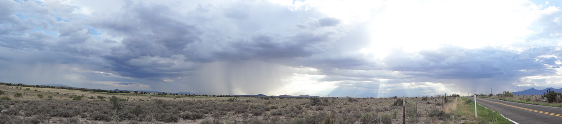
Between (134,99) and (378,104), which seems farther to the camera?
(134,99)

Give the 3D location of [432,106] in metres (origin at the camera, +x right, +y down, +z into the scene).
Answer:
(17.80, 5.19, 29.41)

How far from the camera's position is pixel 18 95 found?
1592 inches

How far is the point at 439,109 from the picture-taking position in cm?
2234

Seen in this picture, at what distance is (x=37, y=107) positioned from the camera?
867 inches

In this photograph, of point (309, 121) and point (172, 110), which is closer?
point (309, 121)

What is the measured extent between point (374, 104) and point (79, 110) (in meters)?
39.6

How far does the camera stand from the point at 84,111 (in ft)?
71.4

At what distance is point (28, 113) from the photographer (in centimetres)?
1817

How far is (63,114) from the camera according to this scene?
18.8 metres

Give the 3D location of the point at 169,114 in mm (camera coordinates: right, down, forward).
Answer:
(-9269, 4306, 20781)

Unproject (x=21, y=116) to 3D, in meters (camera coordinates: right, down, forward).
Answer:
(-18.23, 3.79, 17.59)

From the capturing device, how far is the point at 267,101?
5091 centimetres

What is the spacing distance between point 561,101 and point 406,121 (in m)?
29.2

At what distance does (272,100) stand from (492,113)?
47.7 m

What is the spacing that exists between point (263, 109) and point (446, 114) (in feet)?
58.2

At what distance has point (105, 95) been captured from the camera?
6506 centimetres

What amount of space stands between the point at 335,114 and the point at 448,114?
888 cm

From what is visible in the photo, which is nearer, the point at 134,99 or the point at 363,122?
the point at 363,122

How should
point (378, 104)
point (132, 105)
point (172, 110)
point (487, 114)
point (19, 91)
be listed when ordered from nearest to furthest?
1. point (487, 114)
2. point (172, 110)
3. point (132, 105)
4. point (378, 104)
5. point (19, 91)

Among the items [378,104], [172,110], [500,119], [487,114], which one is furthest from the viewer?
[378,104]

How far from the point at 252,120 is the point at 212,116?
6.57 metres

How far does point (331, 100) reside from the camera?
174 ft
